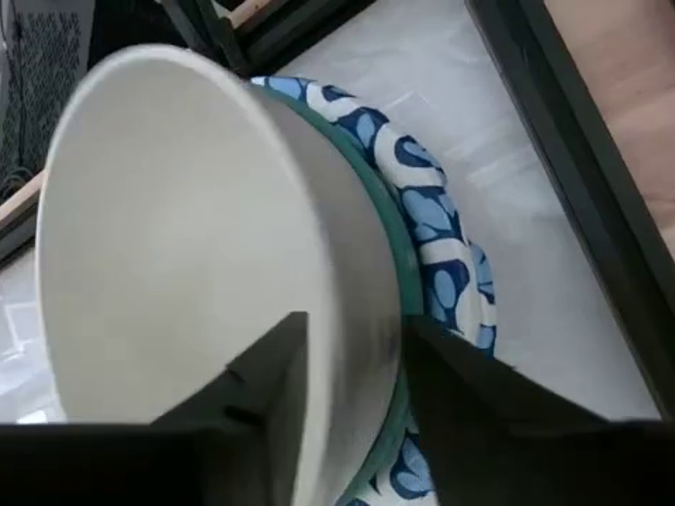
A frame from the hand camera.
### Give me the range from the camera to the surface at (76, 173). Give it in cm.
16.5 cm

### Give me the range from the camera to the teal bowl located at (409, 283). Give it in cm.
14.2 cm

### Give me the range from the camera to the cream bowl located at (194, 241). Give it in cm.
18.5 cm

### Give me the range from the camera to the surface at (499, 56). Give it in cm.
17.7 cm

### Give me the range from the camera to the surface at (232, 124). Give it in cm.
14.4 cm

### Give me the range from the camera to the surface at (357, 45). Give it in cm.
21.7 cm

